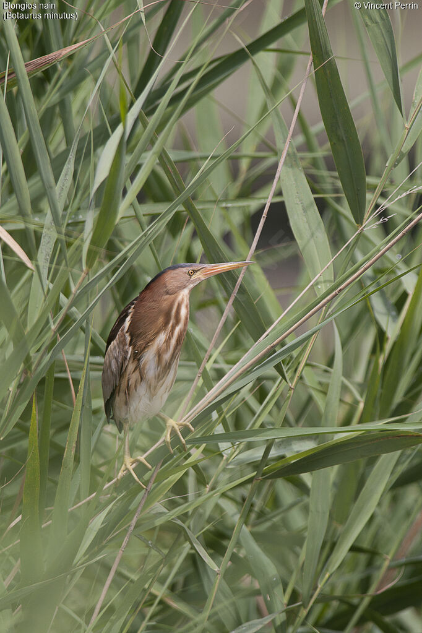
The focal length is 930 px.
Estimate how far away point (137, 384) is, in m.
0.937
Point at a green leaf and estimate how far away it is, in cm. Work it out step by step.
Location: (322, 479)
Edges: (307, 603), (333, 324)
Span in the image = √((333 - 307)² + (603 - 324)²) = 280 px
Real span ≈ 26.3 cm
Distance = focal length · real span / span in the image = 930 · 26.3 / 280 = 87.4 cm
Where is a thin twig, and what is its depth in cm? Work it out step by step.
Location: (124, 544)
Edges: (89, 625), (161, 460)
Span in the image = √((161 - 89)² + (625 - 460)²) = 180 px
Real span ≈ 15.1 cm
Distance = focal length · real span / span in the image = 930 · 15.1 / 180 = 78.0 cm
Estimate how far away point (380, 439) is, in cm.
77.9
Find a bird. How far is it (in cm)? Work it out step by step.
Location: (150, 353)
Edges: (118, 477), (185, 263)
Span in the image = √((185 - 118)² + (477 - 263)²) = 224 px
Real span ≈ 22.6 cm
Distance = focal length · real span / span in the image = 930 · 22.6 / 224 = 93.8 cm
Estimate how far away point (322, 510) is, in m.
0.865
